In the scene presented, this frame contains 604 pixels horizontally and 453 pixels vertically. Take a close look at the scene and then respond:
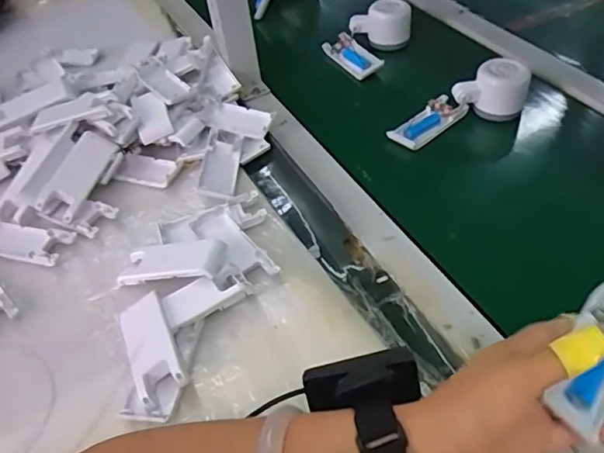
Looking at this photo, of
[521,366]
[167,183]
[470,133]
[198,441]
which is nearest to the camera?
[521,366]

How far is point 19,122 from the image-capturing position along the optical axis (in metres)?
0.65

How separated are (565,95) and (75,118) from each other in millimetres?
553

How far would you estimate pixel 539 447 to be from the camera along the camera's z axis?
0.33m

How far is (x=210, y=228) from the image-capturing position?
1.735 ft

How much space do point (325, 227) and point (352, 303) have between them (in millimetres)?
94

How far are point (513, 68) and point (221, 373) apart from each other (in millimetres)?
463

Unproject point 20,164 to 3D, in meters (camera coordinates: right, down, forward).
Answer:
(-0.318, -0.071, 0.626)

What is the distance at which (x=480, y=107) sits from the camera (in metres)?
0.64

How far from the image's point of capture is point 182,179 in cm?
59.7

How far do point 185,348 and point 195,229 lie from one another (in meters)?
0.13

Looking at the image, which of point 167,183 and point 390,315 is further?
point 167,183

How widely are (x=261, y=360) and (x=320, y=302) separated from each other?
71mm

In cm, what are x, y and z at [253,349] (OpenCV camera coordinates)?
(-3.9, 10.0, 44.8)

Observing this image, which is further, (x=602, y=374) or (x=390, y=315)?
(x=390, y=315)

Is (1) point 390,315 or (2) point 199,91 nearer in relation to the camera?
(1) point 390,315

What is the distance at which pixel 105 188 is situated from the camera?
598mm

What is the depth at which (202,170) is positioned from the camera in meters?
0.60

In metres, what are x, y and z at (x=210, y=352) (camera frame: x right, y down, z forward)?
(-0.074, 0.102, 0.447)

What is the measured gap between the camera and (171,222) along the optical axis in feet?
1.82

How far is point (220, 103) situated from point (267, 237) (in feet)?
0.70

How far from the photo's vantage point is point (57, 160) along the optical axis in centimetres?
60.2

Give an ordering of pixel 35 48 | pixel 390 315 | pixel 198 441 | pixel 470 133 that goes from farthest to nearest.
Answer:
pixel 35 48, pixel 470 133, pixel 390 315, pixel 198 441
